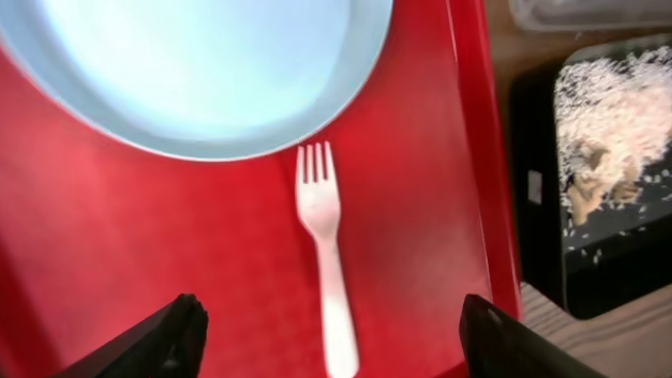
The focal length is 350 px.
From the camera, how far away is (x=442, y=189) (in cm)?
23.5

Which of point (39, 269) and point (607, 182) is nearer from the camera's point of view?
point (39, 269)

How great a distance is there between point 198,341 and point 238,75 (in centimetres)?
13.7

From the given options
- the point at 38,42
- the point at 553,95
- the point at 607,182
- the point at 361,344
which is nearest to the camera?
the point at 38,42

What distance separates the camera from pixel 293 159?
0.20 m

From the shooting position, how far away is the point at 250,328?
210 mm

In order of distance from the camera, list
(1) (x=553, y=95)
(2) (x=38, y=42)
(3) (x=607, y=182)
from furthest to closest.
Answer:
(3) (x=607, y=182), (1) (x=553, y=95), (2) (x=38, y=42)

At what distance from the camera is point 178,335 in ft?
0.26

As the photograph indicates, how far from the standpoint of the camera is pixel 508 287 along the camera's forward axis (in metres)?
0.25

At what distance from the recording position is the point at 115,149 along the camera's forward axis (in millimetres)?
175

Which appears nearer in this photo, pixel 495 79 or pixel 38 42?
pixel 38 42

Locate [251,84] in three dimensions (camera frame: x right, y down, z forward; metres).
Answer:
(-0.045, -0.056, 0.186)

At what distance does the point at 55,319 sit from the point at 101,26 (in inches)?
5.92

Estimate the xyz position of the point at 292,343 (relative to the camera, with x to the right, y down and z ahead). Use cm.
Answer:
(-2.8, 9.8, 22.0)

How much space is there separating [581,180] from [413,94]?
15.9cm

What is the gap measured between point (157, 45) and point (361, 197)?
5.45 inches

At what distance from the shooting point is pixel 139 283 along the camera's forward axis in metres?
0.19

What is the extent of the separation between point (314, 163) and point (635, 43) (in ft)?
0.88

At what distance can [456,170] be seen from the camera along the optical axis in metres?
0.24

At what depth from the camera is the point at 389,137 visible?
0.22 metres

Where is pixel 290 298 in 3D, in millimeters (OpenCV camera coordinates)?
(-28, 68, 215)

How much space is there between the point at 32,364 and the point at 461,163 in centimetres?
27.0

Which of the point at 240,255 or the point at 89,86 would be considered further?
the point at 240,255
